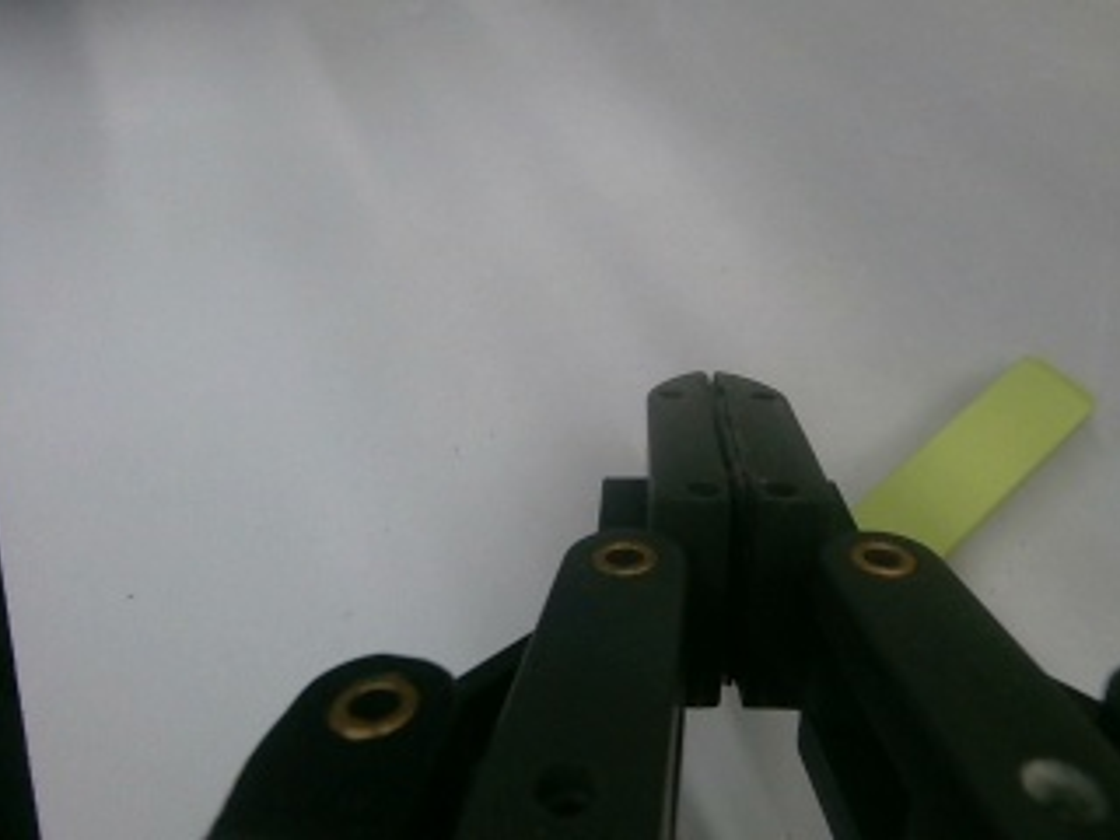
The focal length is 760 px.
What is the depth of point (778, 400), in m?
0.100
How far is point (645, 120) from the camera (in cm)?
16.7
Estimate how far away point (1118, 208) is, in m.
0.150
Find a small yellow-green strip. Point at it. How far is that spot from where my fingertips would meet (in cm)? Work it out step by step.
Where the fingertips would meet: at (709, 478), depth ≈ 11.2 cm
Small yellow-green strip: at (932, 502), depth ≈ 10.4 cm
Forward = object depth − fingertip depth = 10.4 − 11.2 = -0.8 cm
Right of the fingertips ≈ 3.0 cm
Down from the fingertips ≈ 0.3 cm
Distance = √(forward² + right² + down²) = √((-0.8)² + 3.0² + 0.3²) = 3.1 cm
